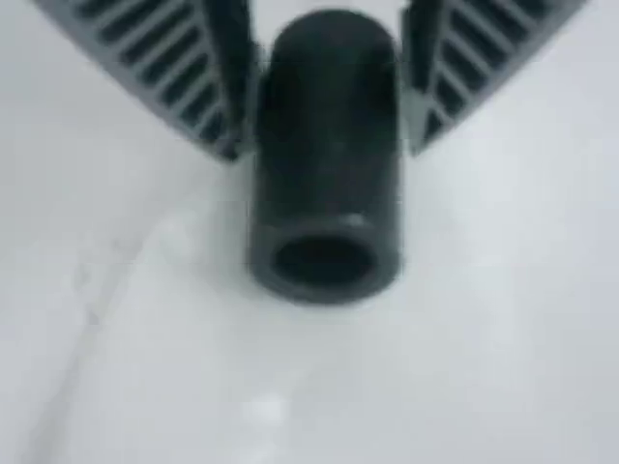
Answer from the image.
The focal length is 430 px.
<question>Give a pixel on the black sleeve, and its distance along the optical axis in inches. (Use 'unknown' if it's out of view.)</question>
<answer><325, 194>, 3.6 inches</answer>
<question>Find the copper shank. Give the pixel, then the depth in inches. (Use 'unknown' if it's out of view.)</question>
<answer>unknown</answer>
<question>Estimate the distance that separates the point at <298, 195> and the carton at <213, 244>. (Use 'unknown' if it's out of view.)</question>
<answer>unknown</answer>
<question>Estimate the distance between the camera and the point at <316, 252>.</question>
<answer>That's 4.5 inches.</answer>
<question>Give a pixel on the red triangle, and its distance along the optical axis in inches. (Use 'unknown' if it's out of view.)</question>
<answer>unknown</answer>
